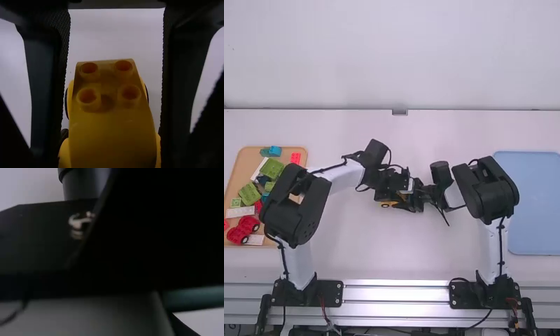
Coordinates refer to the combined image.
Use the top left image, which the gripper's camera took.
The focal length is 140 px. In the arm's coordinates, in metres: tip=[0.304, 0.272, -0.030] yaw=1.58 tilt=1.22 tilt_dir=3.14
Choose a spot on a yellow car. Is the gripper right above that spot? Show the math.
Yellow car: pixel (112, 130)
Going straight down, the gripper lands at: (113, 135)
Error right in the picture ≈ -0.001 m
Error up in the picture ≈ -0.013 m (measured in the arm's xy plane; from this camera angle, the point appears above the landing spot)
Picture right, in the arm's axes = (cos(yaw), sin(yaw)) = (cos(1.58), sin(1.58)) = (-0.009, 1.000)
Picture up, in the arm's axes = (-sin(yaw), cos(yaw)) = (-1.000, -0.009)
Move = error right × picture right + error up × picture up = -0.001 × (-0.009, 1.000) + (-0.013) × (-1.000, -0.009) = (0.013, -0.001) m
Goal = tip + move = (0.304, 0.272) + (0.013, -0.001) = (0.317, 0.271) m
Length of the move = √(0.013² + (-0.001)²) = 0.013 m
Lined up (within 0.02 m)? 0.013 < 0.02, so yes
